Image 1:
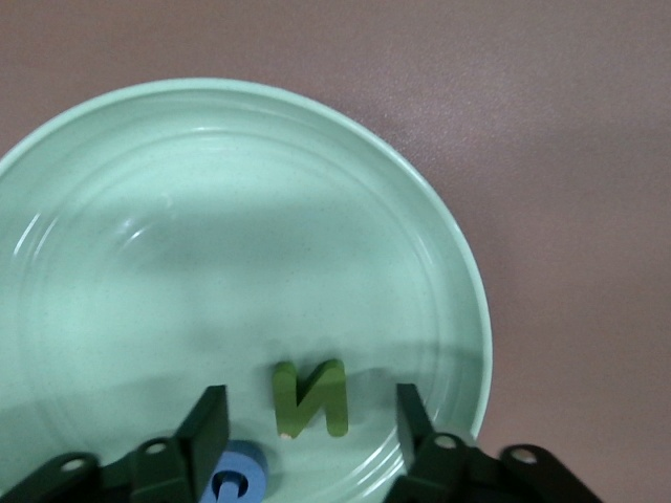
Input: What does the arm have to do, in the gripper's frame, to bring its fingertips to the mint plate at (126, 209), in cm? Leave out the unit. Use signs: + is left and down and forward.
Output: 7, -8, 0
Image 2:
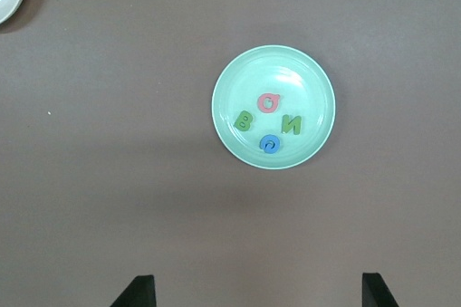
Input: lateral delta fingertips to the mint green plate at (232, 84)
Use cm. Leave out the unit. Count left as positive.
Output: 7
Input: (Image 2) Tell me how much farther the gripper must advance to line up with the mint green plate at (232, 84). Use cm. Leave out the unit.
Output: 42
